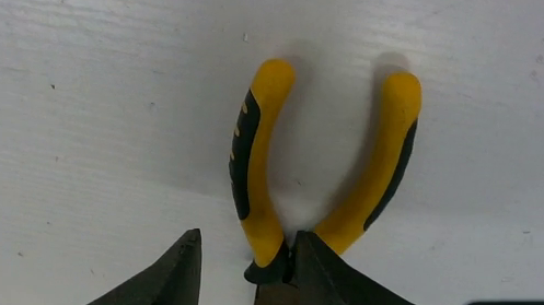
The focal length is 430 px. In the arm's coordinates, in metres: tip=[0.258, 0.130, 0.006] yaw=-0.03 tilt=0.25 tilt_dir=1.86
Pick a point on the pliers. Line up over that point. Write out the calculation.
Pliers: pixel (270, 270)
Spot straight below the gripper: (248, 226)
Error right in the image ≈ 0.009 m
Error up in the image ≈ -0.024 m
Image right, in the arm's axes = (cos(yaw), sin(yaw)) = (cos(-0.03), sin(-0.03)) = (1.000, -0.030)
Image up, in the arm's axes = (-sin(yaw), cos(yaw)) = (0.030, 1.000)
Move = error right * image right + error up * image up = 0.009 * (1.000, -0.030) + (-0.024) * (0.030, 1.000) = (0.008, -0.024) m
New position = tip + move = (0.258, 0.130) + (0.008, -0.024) = (0.266, 0.106) m
Length of the move = sqrt(0.008^2 + (-0.024)^2) = 0.025 m
Lined up to begin with (within 0.02 m)? 0.025 >= 0.02, so no
